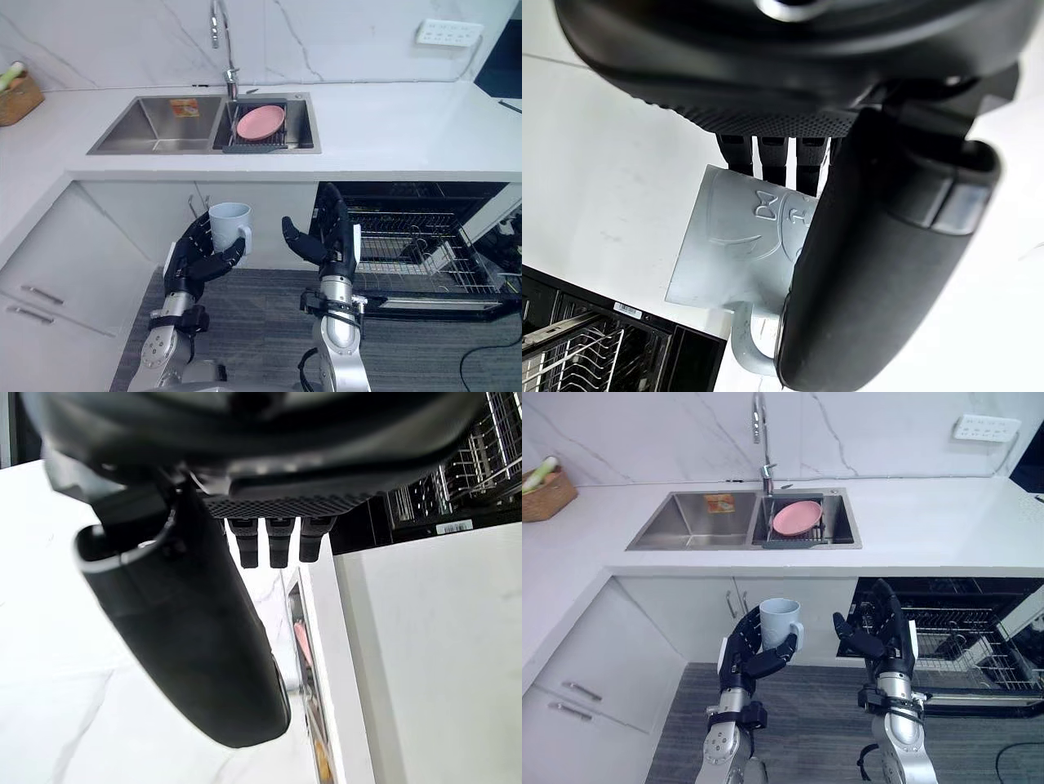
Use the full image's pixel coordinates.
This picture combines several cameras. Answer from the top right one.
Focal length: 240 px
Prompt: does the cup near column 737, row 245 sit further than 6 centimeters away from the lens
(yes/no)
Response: yes

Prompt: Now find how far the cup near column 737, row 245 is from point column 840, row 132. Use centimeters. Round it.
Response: About 7 centimeters, straight-line.

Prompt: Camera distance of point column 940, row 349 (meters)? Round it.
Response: The camera is 0.50 meters from point column 940, row 349.

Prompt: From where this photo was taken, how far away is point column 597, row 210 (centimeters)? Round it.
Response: 45 centimeters.

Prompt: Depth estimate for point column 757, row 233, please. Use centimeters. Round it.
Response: About 12 centimeters.

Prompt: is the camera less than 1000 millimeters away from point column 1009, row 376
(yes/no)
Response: yes

